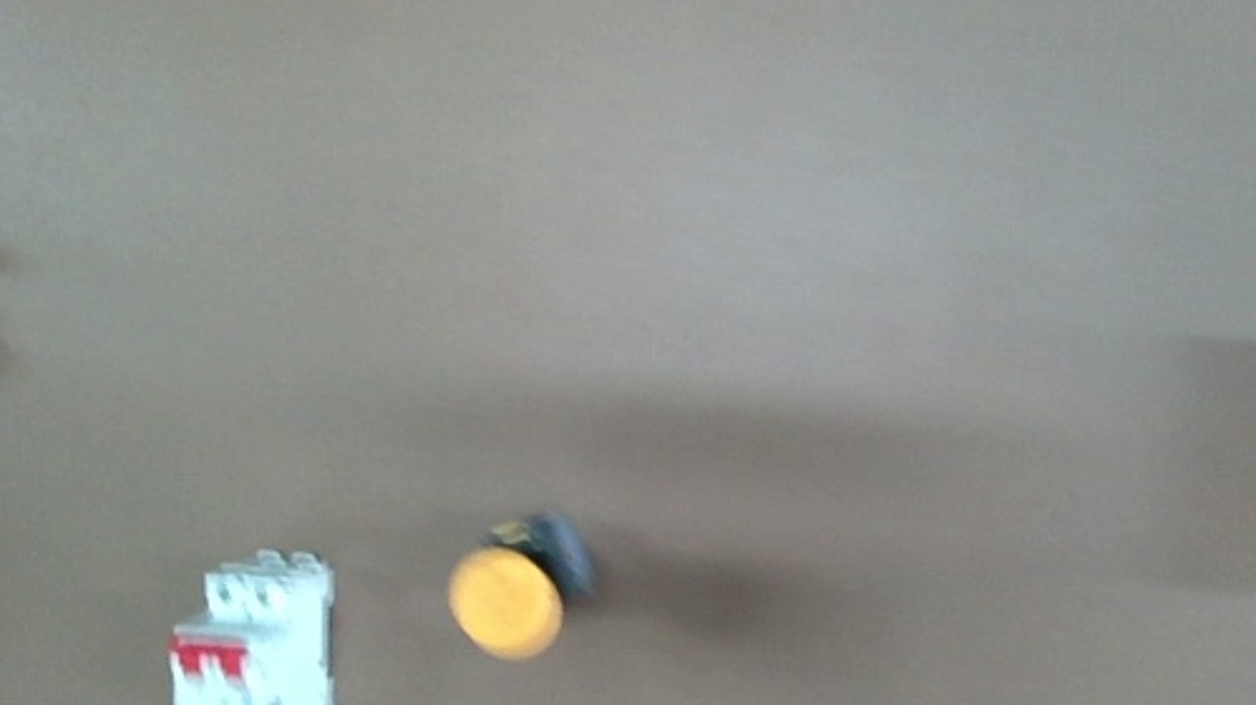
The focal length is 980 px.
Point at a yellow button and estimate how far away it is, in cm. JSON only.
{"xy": [504, 597], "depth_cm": 36.7}
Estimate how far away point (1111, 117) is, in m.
0.416
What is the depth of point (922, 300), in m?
0.427
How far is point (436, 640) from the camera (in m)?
0.455
